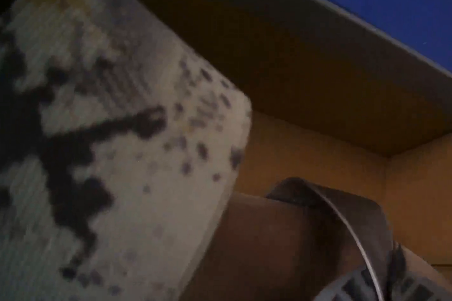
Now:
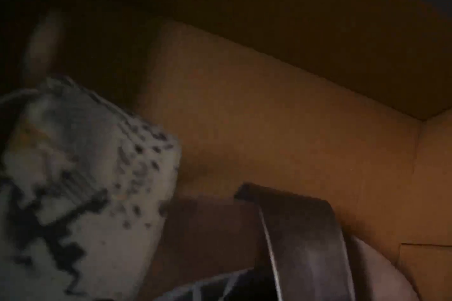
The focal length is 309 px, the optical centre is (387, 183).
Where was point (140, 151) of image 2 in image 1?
moved
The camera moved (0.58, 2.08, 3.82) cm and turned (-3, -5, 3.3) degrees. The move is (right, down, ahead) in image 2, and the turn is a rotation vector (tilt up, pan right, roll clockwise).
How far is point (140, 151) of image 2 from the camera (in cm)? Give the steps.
In image 1: it moved, so can't triangulate
Depth ≈ 7.5 cm
